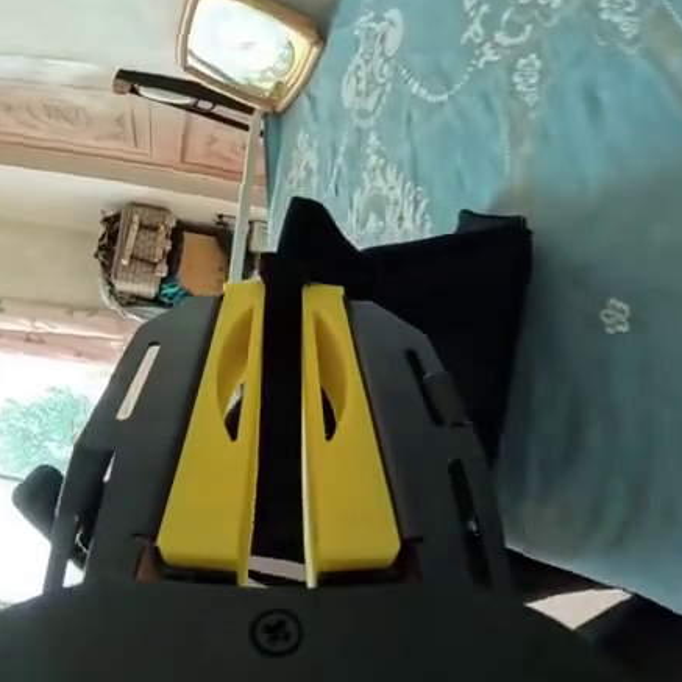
In terms of distance to the camera, between the spot at [525, 409] and the spot at [662, 411] the larger belongs to the spot at [525, 409].
From where the picture was taken, the spot at [359, 169] is about 70.8 cm away.
Looking through the camera, the spot at [206, 286] is about 268.4 cm away.
The image puts the spot at [386, 19] at a depth of 62.6 cm.
Of the spot at [598, 483] and the spot at [52, 202], the one sitting further away is the spot at [52, 202].
The 3D distance between the spot at [206, 286] and the spot at [386, 19] comes to 227.6 cm.
The spot at [52, 202] lies at a distance from the spot at [598, 483] of about 309.3 cm.
